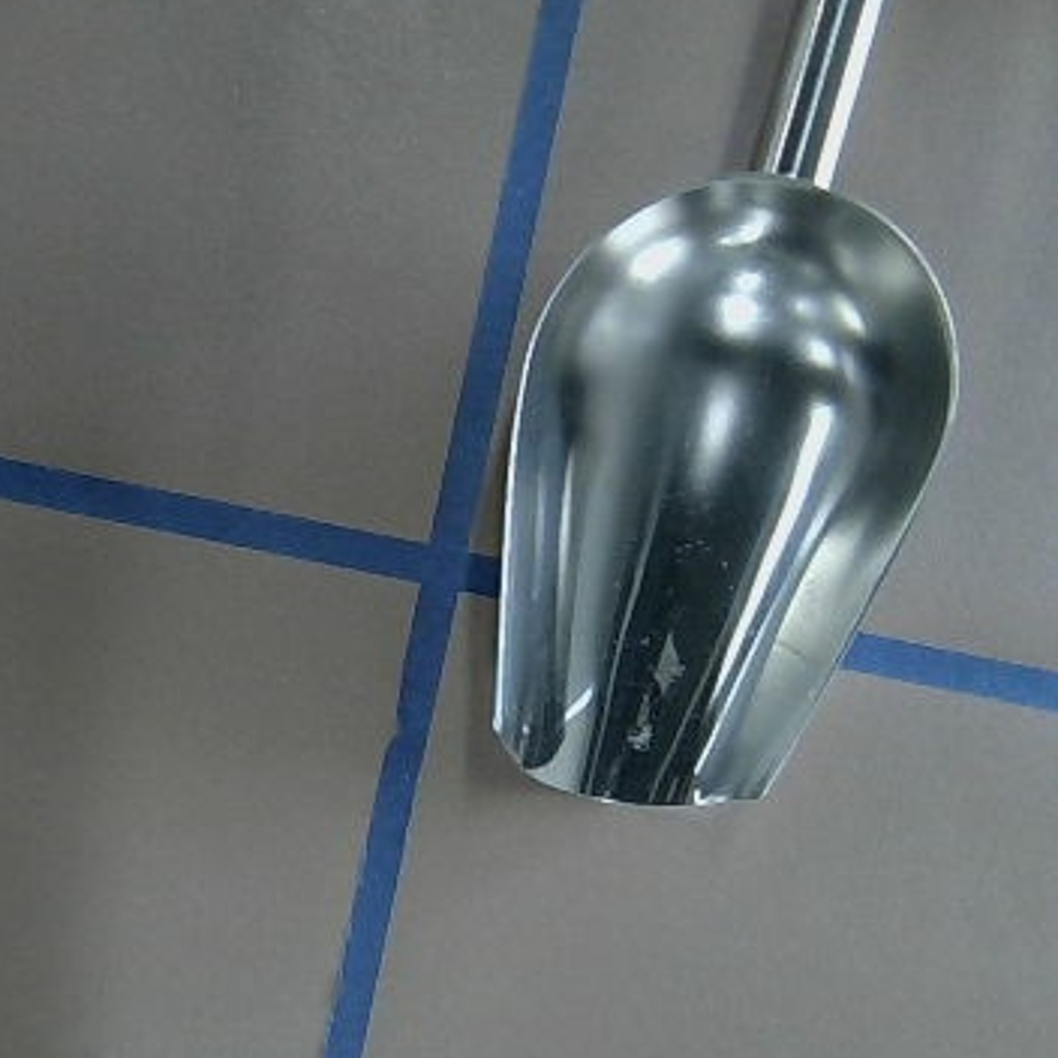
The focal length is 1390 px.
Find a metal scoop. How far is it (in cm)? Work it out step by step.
Position in the image: (734, 398)
Opposite edges: (541, 319), (929, 465)
Size in pixels = sqrt((929 - 541)^2 + (465 - 319)^2) = 415 px
Real size: about 9.3 cm
Depth = focal length * real size / size in pixels = 1390 * 9.3 / 415 = 31.1 cm
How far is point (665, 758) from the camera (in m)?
0.331
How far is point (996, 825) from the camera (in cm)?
35.8
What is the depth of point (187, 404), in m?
0.342
